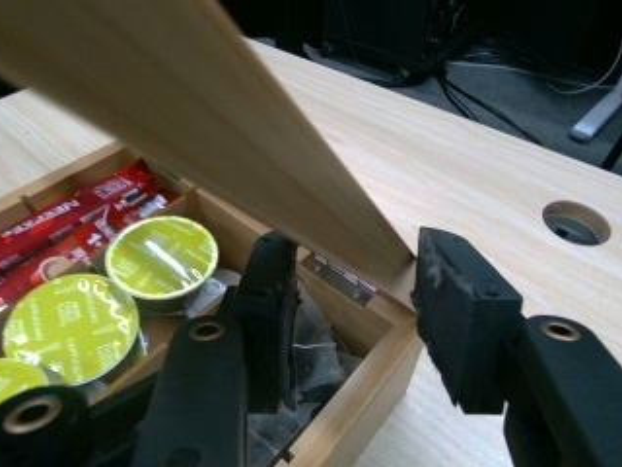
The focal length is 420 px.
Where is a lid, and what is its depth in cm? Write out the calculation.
Pixel: (70, 329)
Edge pixels: (22, 301), (128, 349)
Apparent span = √((128 - 22)² + (349 - 301)²) = 116 px
Physical span ≈ 5.3 cm
Depth = focal length · physical span / apparent span = 420 · 5.3 / 116 = 19.2 cm
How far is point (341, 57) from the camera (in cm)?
180.0
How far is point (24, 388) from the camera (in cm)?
15.9
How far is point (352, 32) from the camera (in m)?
1.664
